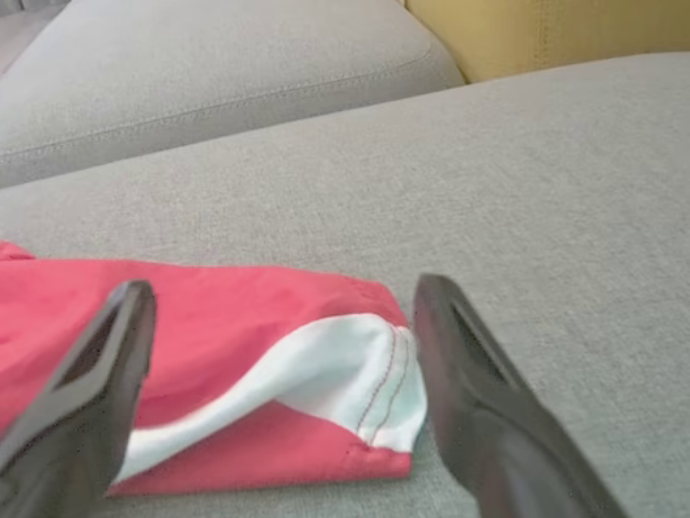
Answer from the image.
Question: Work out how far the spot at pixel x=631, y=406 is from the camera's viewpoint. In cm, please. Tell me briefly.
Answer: 20.3 cm from the camera.

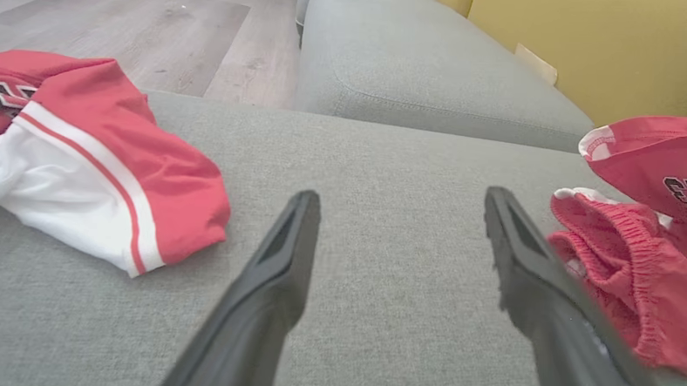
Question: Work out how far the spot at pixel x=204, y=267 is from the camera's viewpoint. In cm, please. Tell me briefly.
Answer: 25.5 cm from the camera.

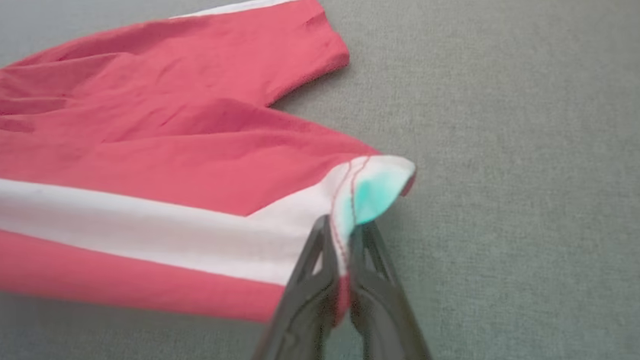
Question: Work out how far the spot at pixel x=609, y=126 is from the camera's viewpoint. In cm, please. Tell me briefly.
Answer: 23.4 cm from the camera.

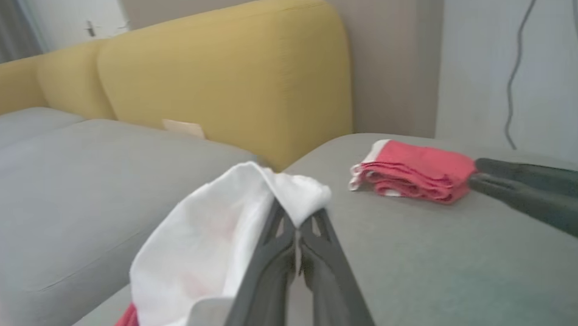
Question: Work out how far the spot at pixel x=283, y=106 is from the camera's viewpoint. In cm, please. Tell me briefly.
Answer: 73.0 cm from the camera.

